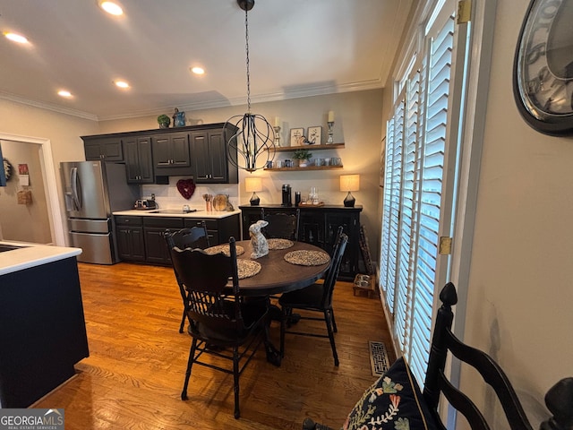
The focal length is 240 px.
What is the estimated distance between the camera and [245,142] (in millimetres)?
1965

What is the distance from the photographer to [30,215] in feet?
16.7

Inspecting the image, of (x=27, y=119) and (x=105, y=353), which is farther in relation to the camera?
(x=27, y=119)

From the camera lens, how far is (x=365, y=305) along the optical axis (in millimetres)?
2693

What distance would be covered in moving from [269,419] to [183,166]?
12.1ft

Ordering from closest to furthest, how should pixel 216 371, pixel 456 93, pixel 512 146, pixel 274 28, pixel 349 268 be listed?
pixel 512 146 < pixel 456 93 < pixel 216 371 < pixel 274 28 < pixel 349 268

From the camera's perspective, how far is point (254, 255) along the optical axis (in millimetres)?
1943

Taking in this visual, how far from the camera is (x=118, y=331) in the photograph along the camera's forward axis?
230 cm

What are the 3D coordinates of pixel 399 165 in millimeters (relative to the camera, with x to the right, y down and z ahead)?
(952, -418, 1991)

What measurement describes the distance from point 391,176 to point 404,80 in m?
0.82

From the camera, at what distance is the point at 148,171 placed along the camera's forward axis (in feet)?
13.8

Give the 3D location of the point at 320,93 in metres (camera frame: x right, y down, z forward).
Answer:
(0.52, -1.82, 3.55)

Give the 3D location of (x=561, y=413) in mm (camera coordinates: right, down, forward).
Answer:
(368, 265, 317)

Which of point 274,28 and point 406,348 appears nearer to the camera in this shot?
point 406,348

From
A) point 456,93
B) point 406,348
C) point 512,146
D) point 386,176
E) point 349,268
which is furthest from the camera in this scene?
point 349,268

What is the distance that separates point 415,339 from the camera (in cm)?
135

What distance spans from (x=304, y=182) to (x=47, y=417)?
3420 mm

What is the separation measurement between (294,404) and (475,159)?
1.69 metres

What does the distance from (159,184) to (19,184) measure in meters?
3.33

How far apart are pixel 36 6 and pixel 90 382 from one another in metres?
2.94

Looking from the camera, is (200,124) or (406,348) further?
(200,124)

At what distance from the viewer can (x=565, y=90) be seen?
0.43 metres

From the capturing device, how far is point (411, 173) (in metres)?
1.57
